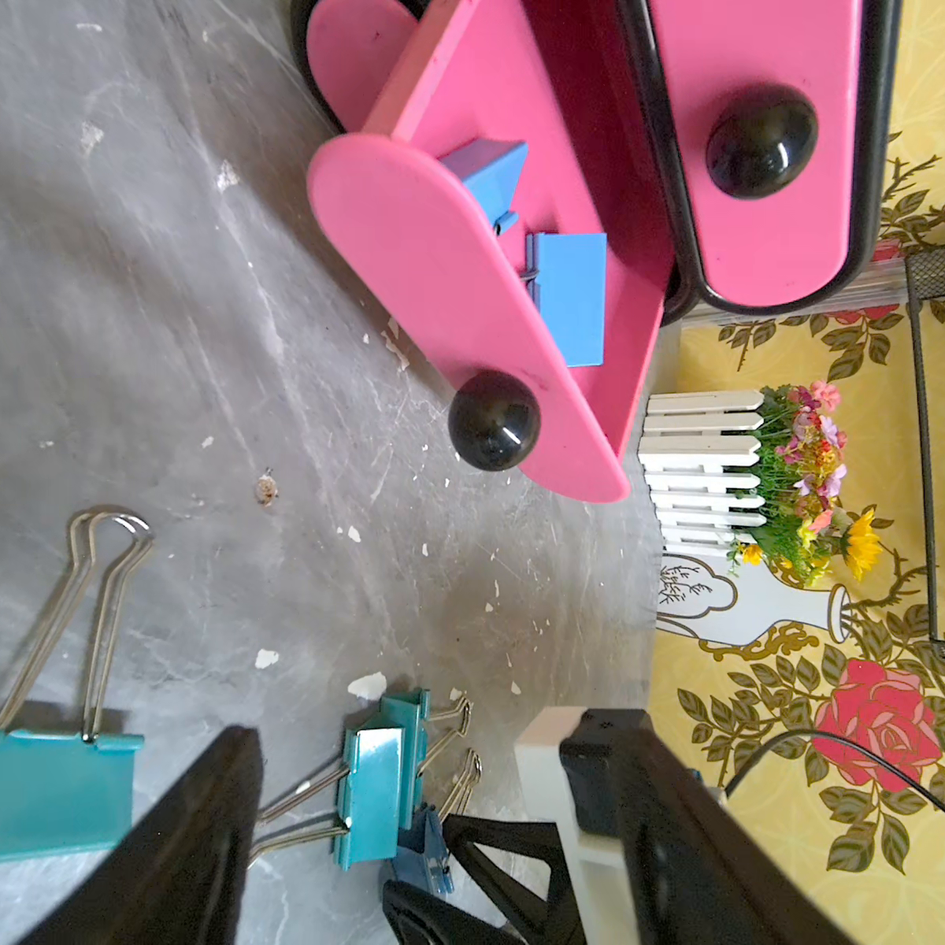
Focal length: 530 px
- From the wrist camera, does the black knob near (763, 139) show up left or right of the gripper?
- Right.
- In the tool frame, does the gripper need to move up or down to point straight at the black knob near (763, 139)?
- Up.
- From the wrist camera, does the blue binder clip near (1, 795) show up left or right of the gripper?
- Left.
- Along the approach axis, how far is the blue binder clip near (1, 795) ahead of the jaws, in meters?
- 0.014 m.
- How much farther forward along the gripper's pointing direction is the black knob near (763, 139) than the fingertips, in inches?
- 4.9 in.
